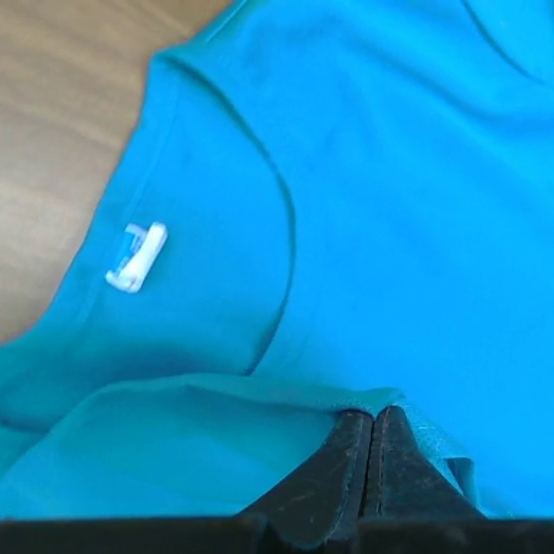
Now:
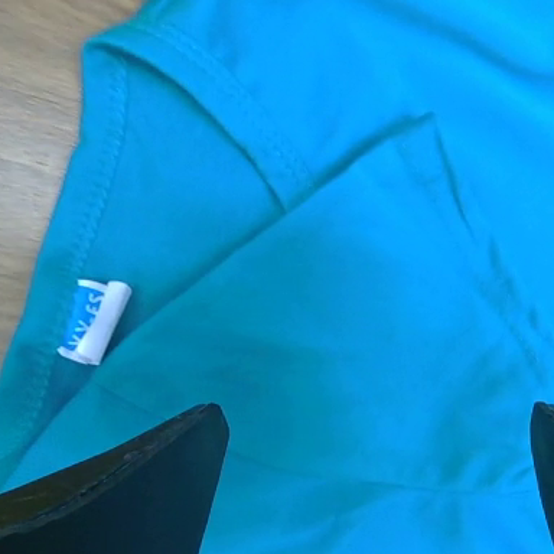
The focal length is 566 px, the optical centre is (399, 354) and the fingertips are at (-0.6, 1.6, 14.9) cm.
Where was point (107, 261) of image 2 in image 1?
[150, 216]
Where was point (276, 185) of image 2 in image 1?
[284, 174]
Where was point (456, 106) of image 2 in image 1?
[422, 135]
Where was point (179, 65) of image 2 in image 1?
[221, 78]
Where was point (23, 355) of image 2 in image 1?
[80, 273]
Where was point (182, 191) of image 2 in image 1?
[212, 171]
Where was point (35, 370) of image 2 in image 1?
[88, 284]
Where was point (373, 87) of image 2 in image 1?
[361, 114]
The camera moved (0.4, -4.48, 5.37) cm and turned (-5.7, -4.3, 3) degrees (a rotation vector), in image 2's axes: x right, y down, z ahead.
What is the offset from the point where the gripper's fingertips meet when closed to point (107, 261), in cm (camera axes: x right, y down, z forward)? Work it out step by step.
Match in image 1: (150, 216)
Lens distortion: small
With the camera's turn undone = (150, 216) rotated by (5.7, 4.3, -3) degrees = (185, 172)
Shift in y = 172 - 261 = -89 px
Pixels from centre = 172 - 354 = -182 px
Depth = (focal length * move down - pixels from centre * move ahead) / shift = (566 * (-4.48) - (-182) * 5.37) / (-89) = (-2535.68 - (-977.34)) / (-89) = -1558.34 / (-89) = 17.5 cm
Right of the camera = (x - centre x) * depth / focal length = (107 - 399) * 17.5 / 566 = -9.0 cm
Down from the camera = (y - centre y) * depth / focal length = (261 - 354) * 17.5 / 566 = -2.9 cm
Offset = (right, down, depth) - fingertips = (-9.0, -2.9, 17.5) - (-0.6, 1.6, 14.9) = (-8.4, -4.5, 2.6) cm
Between the fingers? no
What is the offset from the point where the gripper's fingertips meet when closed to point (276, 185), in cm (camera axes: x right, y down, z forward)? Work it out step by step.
Match in image 1: (284, 174)
Lens distortion: small
With the camera's turn undone = (284, 174) rotated by (5.7, 4.3, -3) degrees = (313, 118)
Shift in y = 118 - 185 = -67 px
Pixels from centre = 118 - 354 = -236 px
Depth = (focal length * move down - pixels from centre * move ahead) / shift = (566 * (-4.48) - (-236) * 5.37) / (-67) = (-2535.68 - (-1267.32)) / (-67) = -1268.36 / (-67) = 18.9 cm
Right of the camera = (x - centre x) * depth / focal length = (276 - 399) * 18.9 / 566 = -4.1 cm
Down from the camera = (y - centre y) * depth / focal length = (185 - 354) * 18.9 / 566 = -5.6 cm
Offset = (right, down, depth) - fingertips = (-4.1, -5.6, 18.9) - (-0.6, 1.6, 14.9) = (-3.5, -7.2, 4.0) cm
Between the fingers? no
